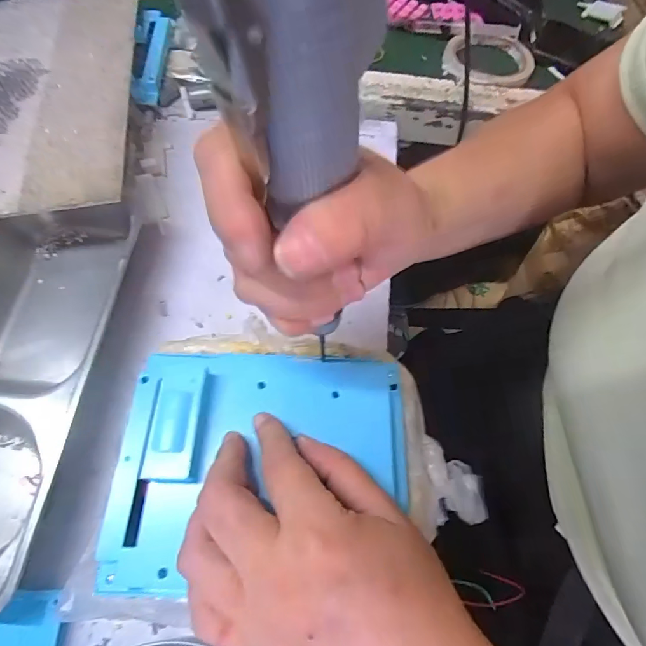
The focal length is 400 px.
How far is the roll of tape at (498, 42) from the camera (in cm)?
45.6
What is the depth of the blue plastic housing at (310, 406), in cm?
22.1
